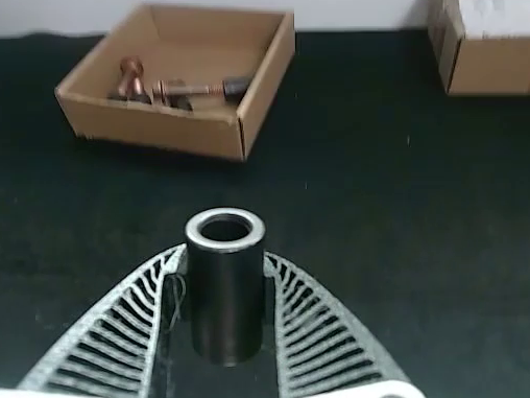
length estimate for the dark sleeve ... 1.6 in
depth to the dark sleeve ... 4.5 in
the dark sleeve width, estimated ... 0.8 in
